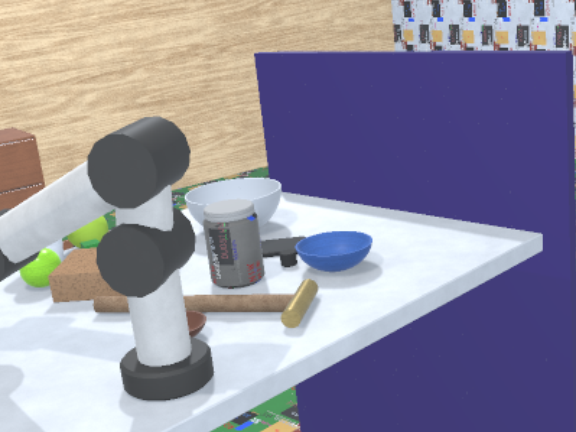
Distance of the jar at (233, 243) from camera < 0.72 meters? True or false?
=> false
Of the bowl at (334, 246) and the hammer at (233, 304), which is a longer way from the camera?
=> the bowl
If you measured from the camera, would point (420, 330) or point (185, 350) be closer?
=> point (185, 350)
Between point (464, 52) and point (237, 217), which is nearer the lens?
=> point (237, 217)
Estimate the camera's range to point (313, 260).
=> 1.35 meters
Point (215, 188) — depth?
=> 1.71 meters
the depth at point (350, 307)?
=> 1.24 meters
